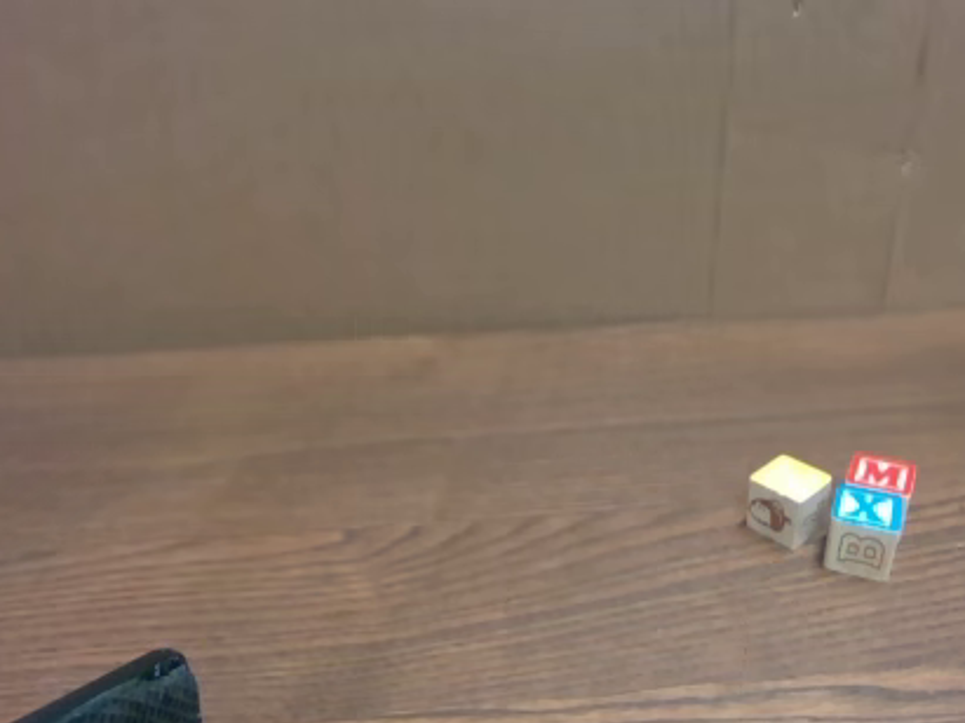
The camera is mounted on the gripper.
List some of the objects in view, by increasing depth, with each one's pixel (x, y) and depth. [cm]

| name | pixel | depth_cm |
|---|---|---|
| wooden letter block | [867, 524] | 34.2 |
| wooden letter block | [787, 503] | 36.4 |
| wooden letter block | [872, 470] | 37.5 |

